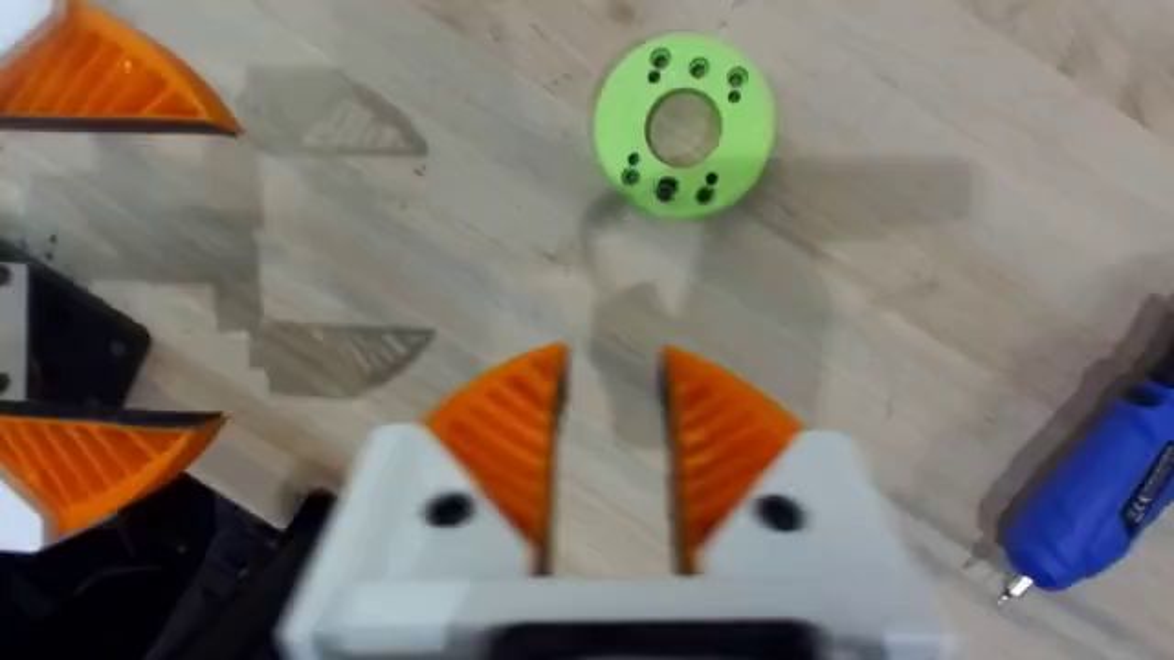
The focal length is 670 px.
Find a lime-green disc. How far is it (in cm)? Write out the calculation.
Pixel: (683, 63)
Endpoints: (595, 125), (773, 125)
Size in the image = 773 - 595 = 178 px
Real size ~ 8.6 cm
Depth = focal length * real size / size in the image = 670 * 8.6 / 178 = 32.4 cm
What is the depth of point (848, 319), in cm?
36.0
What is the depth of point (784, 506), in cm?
11.8
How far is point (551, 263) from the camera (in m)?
0.367
